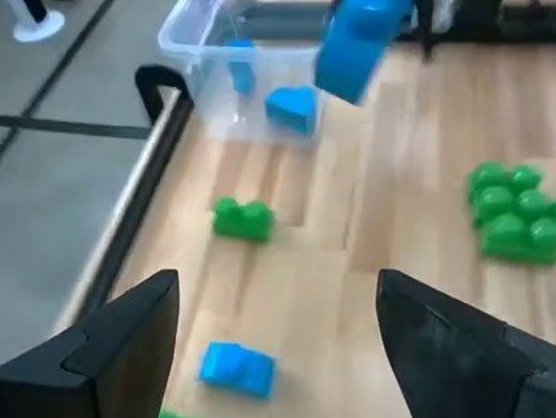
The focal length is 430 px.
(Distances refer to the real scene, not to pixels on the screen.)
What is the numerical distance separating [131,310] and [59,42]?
268.4 cm

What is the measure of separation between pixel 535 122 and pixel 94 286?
534 millimetres

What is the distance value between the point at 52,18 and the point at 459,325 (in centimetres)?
296.9

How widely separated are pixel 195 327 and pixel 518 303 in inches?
11.77

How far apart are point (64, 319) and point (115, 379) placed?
41.6 centimetres

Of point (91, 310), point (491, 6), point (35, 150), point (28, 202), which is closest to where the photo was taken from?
point (91, 310)

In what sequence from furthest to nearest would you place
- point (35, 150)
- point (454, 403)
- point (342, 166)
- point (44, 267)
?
point (35, 150), point (44, 267), point (342, 166), point (454, 403)

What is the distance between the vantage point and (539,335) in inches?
15.28

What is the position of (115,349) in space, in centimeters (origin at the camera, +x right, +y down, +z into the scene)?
(-2.5, 2.1, 6.4)

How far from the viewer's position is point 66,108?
1.963m

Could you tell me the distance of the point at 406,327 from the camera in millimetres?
92

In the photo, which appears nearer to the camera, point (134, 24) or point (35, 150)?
point (35, 150)

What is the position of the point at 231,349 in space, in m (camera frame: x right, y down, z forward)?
(-0.038, 0.114, 0.347)

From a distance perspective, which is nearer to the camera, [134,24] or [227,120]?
[227,120]

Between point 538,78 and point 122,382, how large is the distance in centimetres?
64.4

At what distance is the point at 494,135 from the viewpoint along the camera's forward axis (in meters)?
0.523

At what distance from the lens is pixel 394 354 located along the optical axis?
0.321 ft

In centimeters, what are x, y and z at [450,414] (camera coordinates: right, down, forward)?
(3.0, 3.6, 7.8)

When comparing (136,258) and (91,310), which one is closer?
(91,310)

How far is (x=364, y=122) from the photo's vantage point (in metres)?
0.554

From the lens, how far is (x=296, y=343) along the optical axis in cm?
39.9

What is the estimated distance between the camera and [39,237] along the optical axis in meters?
1.544

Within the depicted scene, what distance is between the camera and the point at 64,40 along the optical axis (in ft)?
7.542
